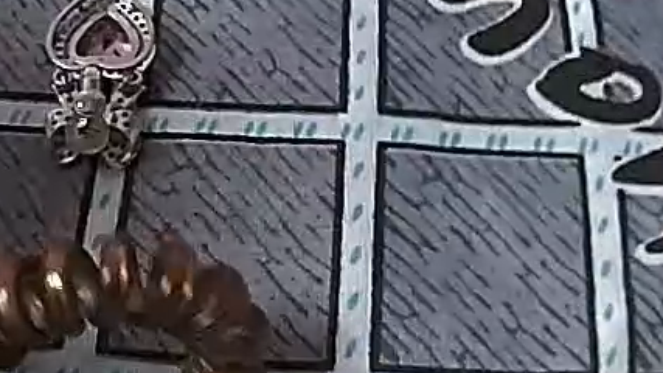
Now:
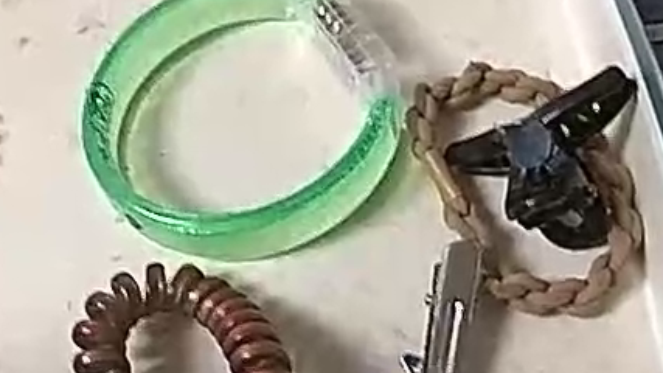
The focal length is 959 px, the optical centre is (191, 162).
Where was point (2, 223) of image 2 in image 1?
out of view
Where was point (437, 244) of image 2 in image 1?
out of view
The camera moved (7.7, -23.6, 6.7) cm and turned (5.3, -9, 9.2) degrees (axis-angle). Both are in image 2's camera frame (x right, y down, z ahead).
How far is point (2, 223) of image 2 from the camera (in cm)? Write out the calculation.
Match in image 1: out of view, so can't triangulate
Depth by eye ≈ 23.5 cm
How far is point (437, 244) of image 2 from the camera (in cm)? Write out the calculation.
Match in image 1: out of view, so can't triangulate
Depth by eye ≈ 19.8 cm
